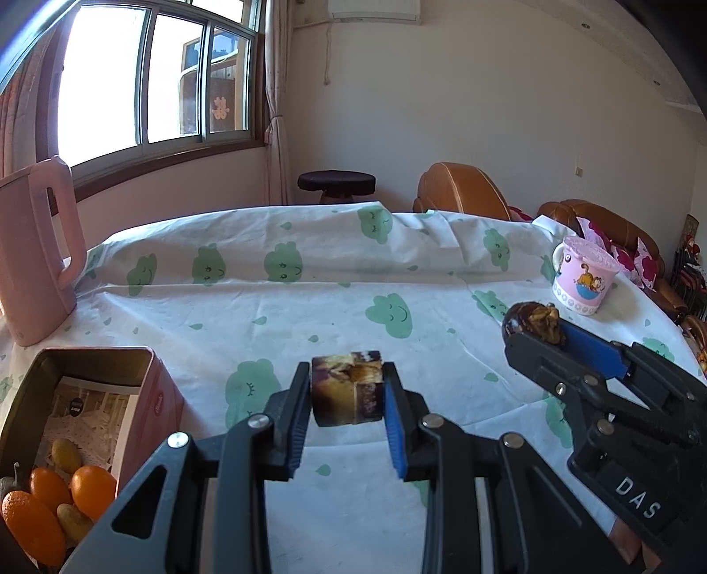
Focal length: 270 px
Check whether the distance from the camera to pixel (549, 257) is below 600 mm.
Yes.

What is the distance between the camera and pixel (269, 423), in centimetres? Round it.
8

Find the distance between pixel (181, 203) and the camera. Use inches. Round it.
48

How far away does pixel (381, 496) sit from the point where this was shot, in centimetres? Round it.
12

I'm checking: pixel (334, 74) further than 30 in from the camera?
Yes.

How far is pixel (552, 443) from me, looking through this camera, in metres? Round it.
0.13

